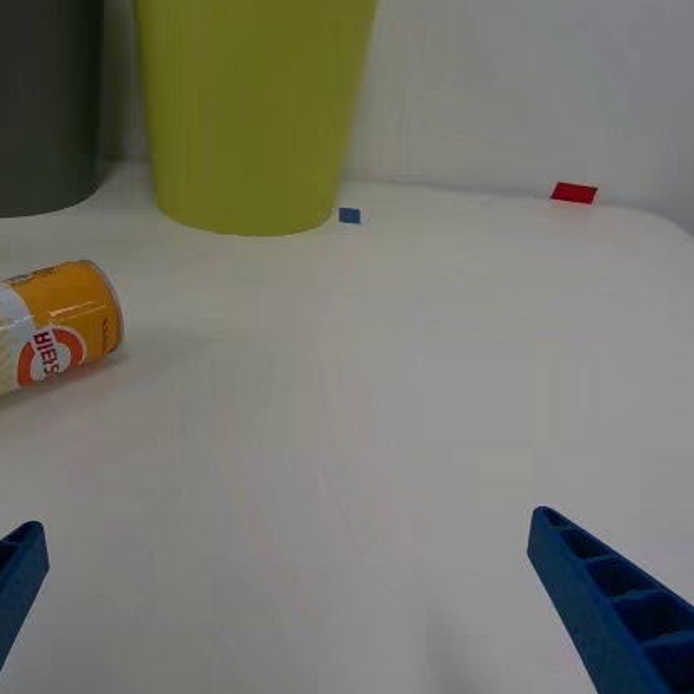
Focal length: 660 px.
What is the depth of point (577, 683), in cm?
21.8
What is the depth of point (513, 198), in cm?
66.9
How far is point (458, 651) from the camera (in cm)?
22.4
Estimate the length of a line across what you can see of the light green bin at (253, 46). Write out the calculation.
True size ≈ 16.4 cm
Edge pixels: (140, 55), (361, 72)
Apparent size = √((361 - 140)² + (72 - 55)²) = 222 px
